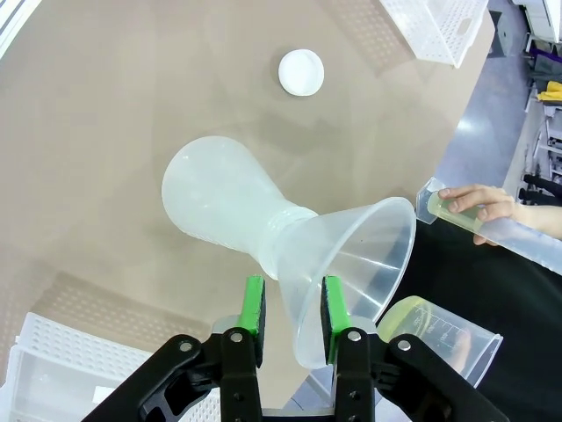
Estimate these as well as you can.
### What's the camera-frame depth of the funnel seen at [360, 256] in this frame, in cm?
Close to 19.2 centimetres.

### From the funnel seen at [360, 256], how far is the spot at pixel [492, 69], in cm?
Roughly 311.2 centimetres.

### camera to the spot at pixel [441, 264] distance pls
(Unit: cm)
That's 51.6 centimetres.

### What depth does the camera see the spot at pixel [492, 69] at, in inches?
88.9 inches or so.

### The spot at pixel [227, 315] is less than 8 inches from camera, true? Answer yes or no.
No.

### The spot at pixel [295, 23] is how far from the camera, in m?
Roughly 0.317 metres.

